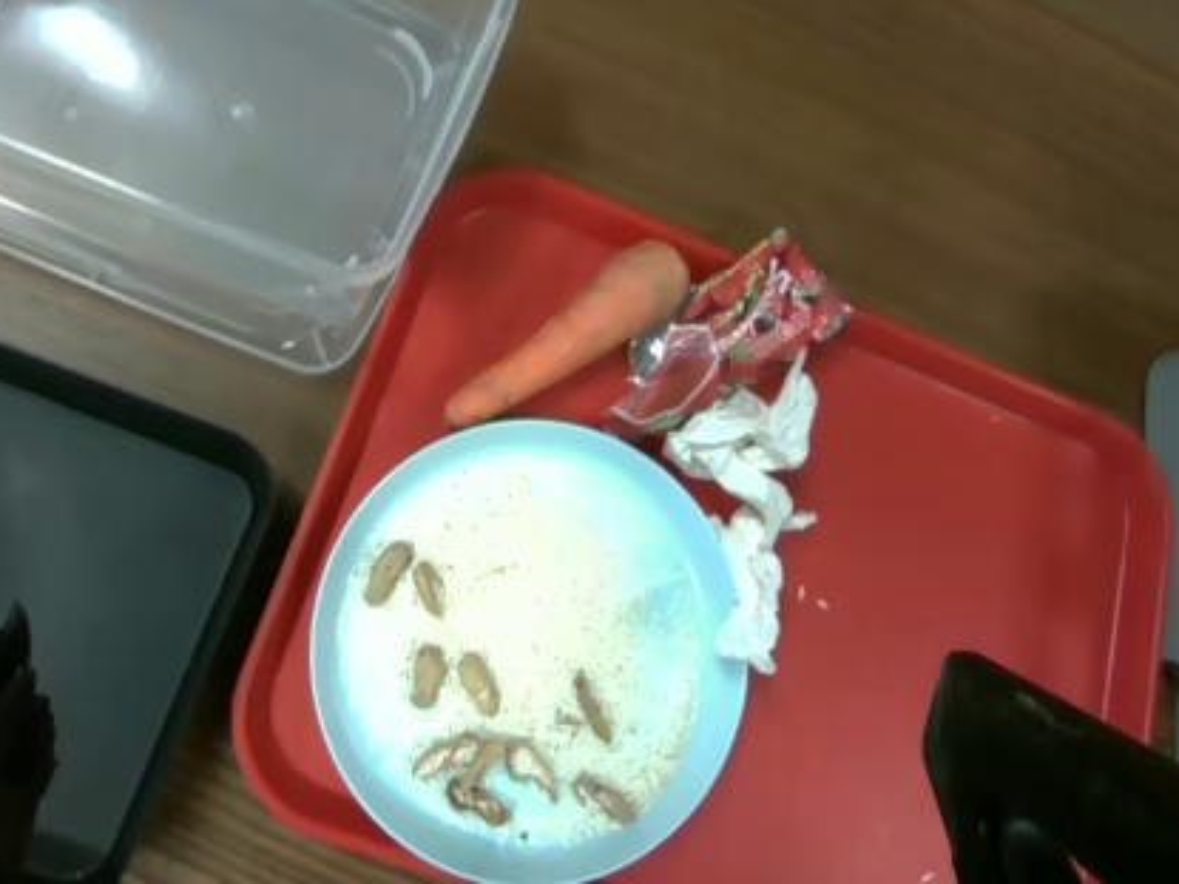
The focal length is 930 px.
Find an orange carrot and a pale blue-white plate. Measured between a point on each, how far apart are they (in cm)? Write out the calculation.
Orange carrot: pixel (634, 297), depth ≈ 41.2 cm
Pale blue-white plate: pixel (652, 515), depth ≈ 40.7 cm
Difference across the image ≈ 9.7 cm
Depth difference = 41.2 - 40.7 = 0.5 cm
Distance = sqrt(difference across the image^2 + depth difference^2) = sqrt(9.7^2 + 0.5^2) = 9.7 cm
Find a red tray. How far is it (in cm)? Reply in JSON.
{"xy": [987, 544], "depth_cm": 45.4}
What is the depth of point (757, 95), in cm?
49.6
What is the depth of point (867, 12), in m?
0.526
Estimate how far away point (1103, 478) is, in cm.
47.7
